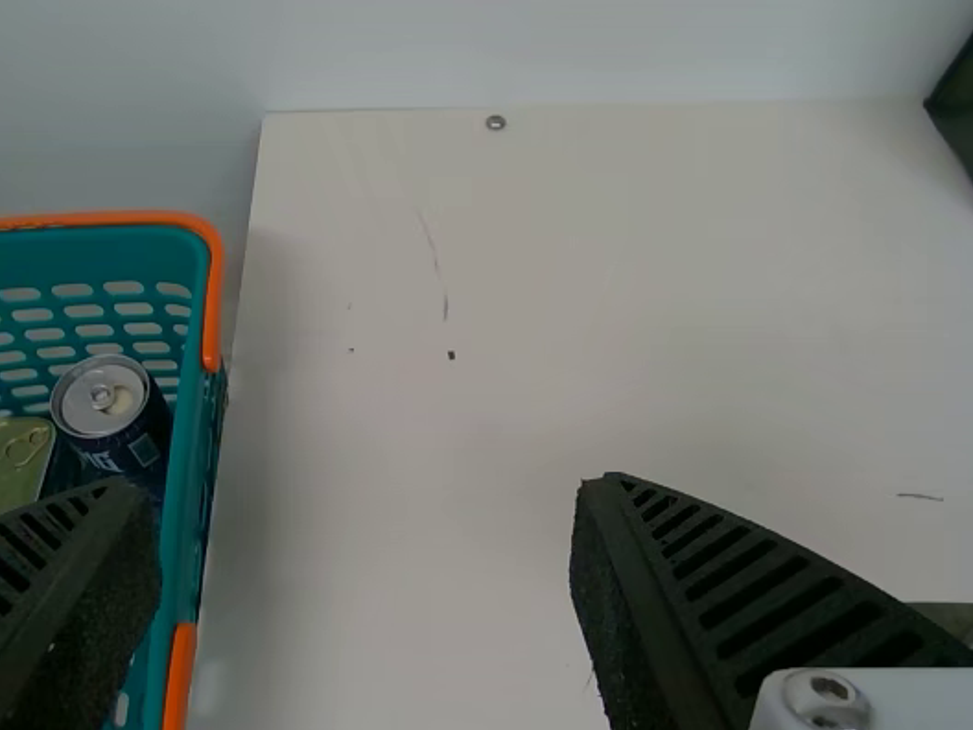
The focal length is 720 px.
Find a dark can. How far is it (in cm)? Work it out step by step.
Pixel: (107, 406)
Edges: (78, 365), (155, 473)
Size in the image = √((155 − 78)² + (473 − 365)²) = 133 px
True size ≈ 7.4 cm
Distance from the camera = focal length × true size / size in the image = 720 × 7.4 / 133 = 40.1 cm
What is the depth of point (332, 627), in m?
0.343
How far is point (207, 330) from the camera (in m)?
0.351
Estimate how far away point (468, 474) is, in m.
0.381
